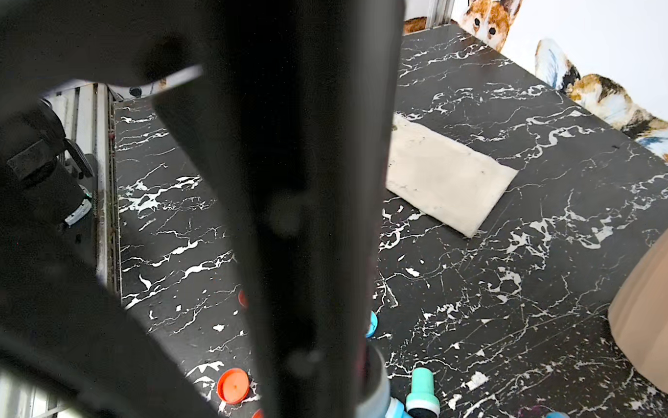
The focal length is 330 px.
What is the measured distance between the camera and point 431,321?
313mm

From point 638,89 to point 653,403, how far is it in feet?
1.422

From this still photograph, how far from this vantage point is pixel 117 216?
0.410 meters

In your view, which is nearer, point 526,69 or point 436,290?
point 436,290

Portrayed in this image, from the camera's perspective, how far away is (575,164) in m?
0.454

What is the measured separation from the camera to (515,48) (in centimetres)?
66.3

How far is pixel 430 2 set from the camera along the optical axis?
2.540 ft

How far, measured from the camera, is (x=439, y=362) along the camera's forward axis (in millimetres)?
287

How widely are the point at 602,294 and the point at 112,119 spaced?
697mm

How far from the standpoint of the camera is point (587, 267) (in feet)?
1.147

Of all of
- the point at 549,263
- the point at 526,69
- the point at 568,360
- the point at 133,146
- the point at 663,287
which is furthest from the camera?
the point at 526,69

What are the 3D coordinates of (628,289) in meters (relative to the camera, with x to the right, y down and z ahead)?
(0.258, 0.066, 0.280)

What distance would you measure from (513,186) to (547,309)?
164 millimetres

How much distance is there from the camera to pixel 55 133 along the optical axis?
1.150 ft

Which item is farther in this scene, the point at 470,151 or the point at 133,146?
the point at 133,146

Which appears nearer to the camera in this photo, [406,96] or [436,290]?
[436,290]

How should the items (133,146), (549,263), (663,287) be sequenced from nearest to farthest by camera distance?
1. (663,287)
2. (549,263)
3. (133,146)

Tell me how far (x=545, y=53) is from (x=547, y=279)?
45.5 centimetres

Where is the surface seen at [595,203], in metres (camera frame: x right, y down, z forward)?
(0.326, -0.006, 0.408)

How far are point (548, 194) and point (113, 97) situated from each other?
69.2 centimetres

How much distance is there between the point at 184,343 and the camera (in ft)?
0.994

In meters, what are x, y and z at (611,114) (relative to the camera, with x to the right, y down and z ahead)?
(0.446, -0.139, 0.535)
